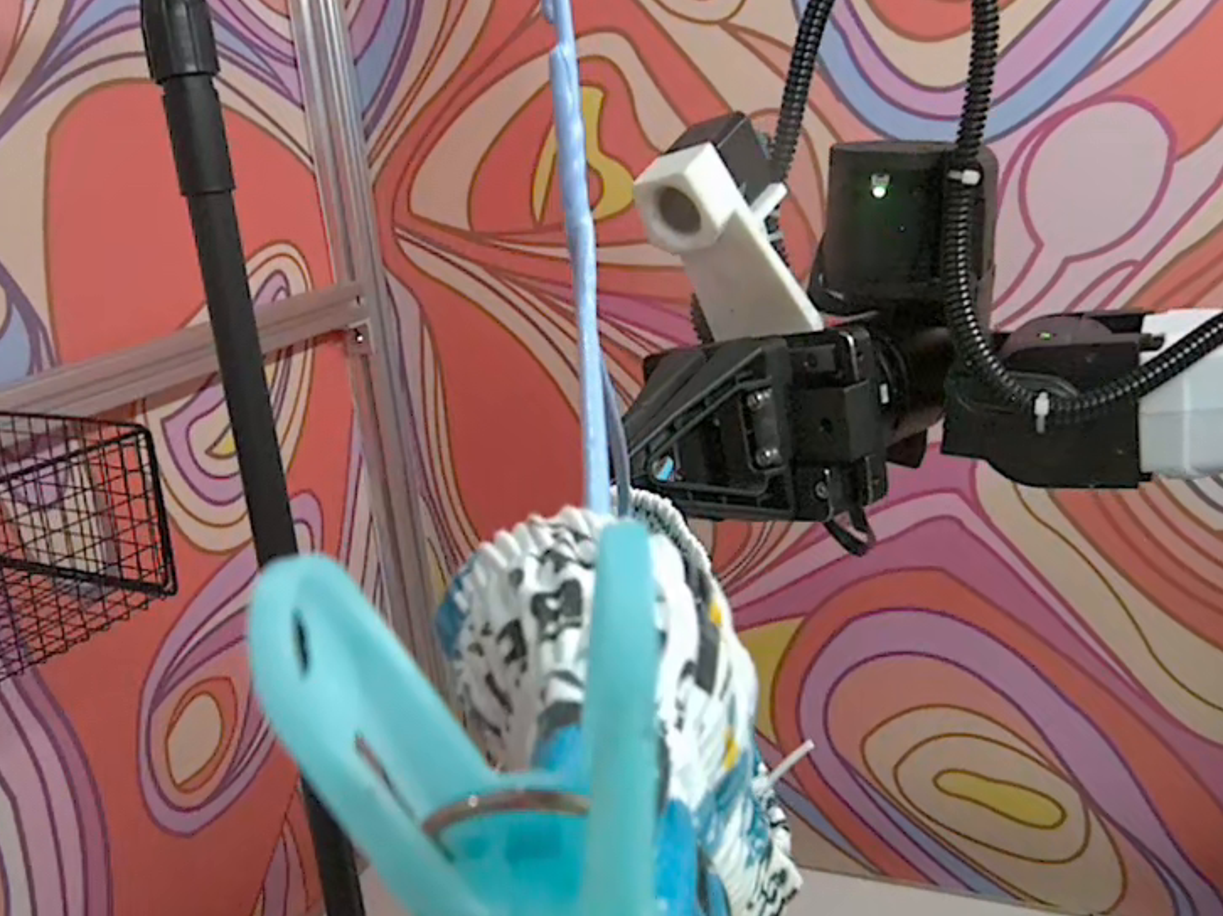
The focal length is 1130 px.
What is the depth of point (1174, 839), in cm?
82.1
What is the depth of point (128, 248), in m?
0.79
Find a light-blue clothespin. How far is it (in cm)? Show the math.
Position in the image: (523, 862)
Edges: (327, 805), (661, 774)
Apparent size = sqrt((661 - 327)^2 + (805 - 774)^2) = 335 px
Actual size: about 2.8 cm
Depth = focal length * actual size / apparent size = 1130 * 2.8 / 335 = 9.4 cm
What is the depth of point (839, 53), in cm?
75.9
